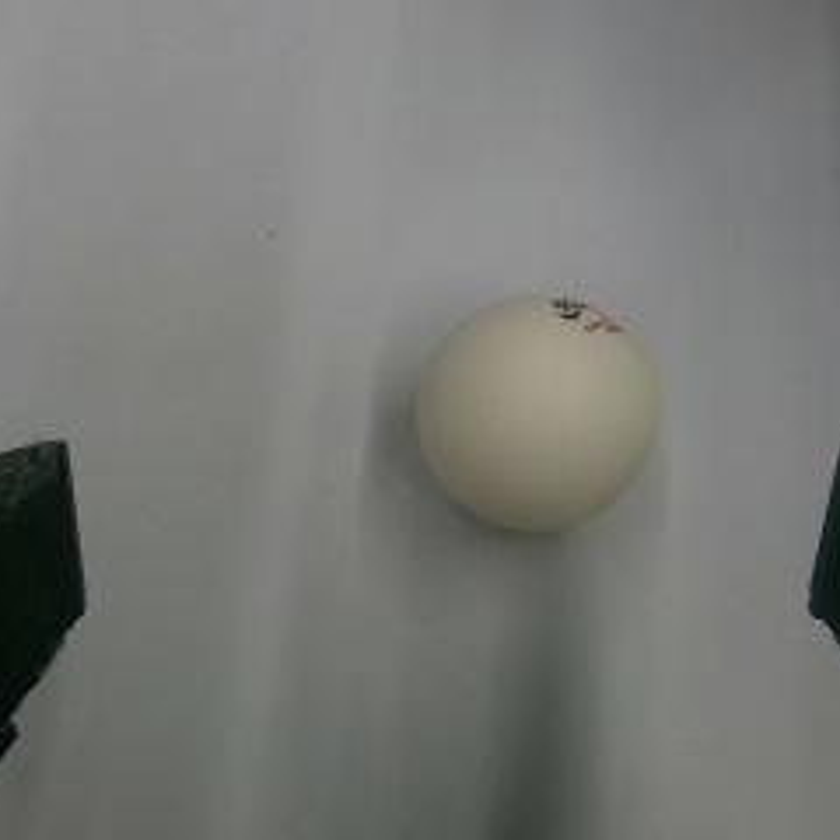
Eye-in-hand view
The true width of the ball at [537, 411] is 38 mm.
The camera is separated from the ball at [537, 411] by 113 mm.
